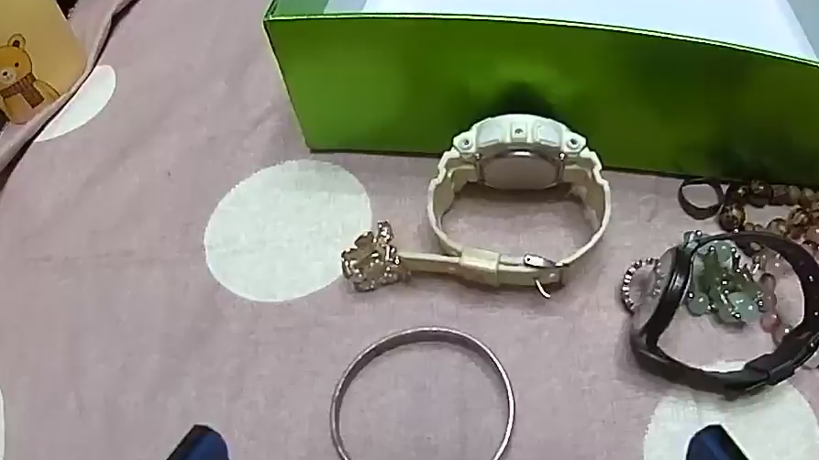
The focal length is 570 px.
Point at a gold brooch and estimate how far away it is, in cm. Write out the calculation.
Position in the image: (372, 259)
Endpoints: (341, 269), (397, 249)
Span in the image = sqrt((397 - 341)^2 + (269 - 249)^2) = 59 px
True span ≈ 2.1 cm
Distance = focal length * true span / span in the image = 570 * 2.1 / 59 = 20.3 cm
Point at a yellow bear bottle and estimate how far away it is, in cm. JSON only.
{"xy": [5, 26], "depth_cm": 22.1}
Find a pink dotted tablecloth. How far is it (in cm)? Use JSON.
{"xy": [179, 383], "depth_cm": 19.0}
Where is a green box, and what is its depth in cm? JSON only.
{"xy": [593, 95], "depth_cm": 19.5}
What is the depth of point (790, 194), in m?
0.215
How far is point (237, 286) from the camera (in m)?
0.209
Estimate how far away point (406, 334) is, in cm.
19.7
